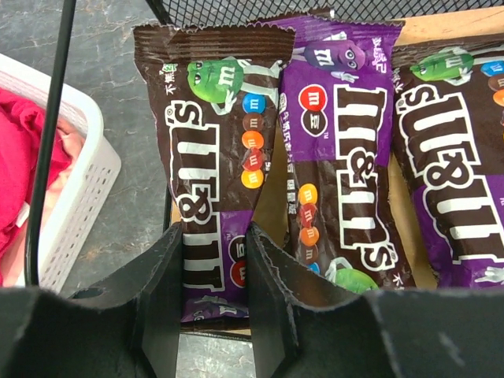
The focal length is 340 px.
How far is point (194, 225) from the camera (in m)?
0.13
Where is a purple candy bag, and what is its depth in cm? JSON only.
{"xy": [336, 88], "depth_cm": 13.3}
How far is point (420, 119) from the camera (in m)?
0.13
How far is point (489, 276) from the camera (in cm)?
10.8
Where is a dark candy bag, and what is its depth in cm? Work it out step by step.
Position in the image: (209, 68)
Edges: (211, 317), (213, 28)
Apparent size = √((213 - 211)² + (317 - 28)²) = 289 px
True size ≈ 11.0 cm
Depth = focal length × true size / apparent size = 340 × 11.0 / 289 = 12.9 cm
